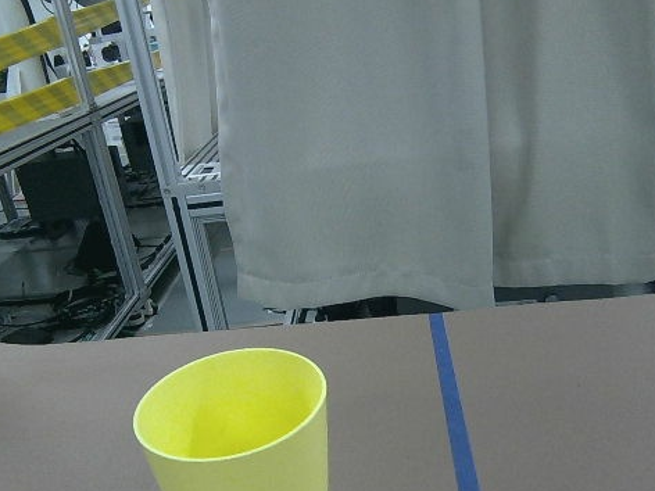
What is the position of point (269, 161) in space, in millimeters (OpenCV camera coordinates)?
(-90, -131, 1016)

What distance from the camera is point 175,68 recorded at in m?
1.175

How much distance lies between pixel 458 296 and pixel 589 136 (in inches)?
12.09

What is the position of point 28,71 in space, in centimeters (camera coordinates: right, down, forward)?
(-92.9, -54.0, 201.9)

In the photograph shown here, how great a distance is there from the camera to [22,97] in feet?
6.076

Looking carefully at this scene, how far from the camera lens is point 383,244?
3.479 ft

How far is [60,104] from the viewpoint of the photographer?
206.1 centimetres

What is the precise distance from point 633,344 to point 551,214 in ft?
2.077

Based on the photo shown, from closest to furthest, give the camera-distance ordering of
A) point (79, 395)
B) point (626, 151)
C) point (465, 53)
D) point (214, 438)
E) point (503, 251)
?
point (214, 438) → point (79, 395) → point (465, 53) → point (626, 151) → point (503, 251)

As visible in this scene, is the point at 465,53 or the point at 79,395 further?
the point at 465,53

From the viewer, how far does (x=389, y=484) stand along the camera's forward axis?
324mm

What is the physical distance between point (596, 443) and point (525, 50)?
741mm

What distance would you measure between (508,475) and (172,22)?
1050mm

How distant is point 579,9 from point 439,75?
214 millimetres

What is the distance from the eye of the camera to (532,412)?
14.20 inches

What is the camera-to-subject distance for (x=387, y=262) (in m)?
1.072

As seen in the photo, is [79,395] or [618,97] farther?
[618,97]

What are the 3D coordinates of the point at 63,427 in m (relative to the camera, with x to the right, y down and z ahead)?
(-0.172, 0.119, 0.413)

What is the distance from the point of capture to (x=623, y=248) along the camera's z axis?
102.1 cm

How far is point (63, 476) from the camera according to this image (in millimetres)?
367

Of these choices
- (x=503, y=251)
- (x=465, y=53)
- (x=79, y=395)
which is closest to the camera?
(x=79, y=395)

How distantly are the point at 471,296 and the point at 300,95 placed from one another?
1.345 feet
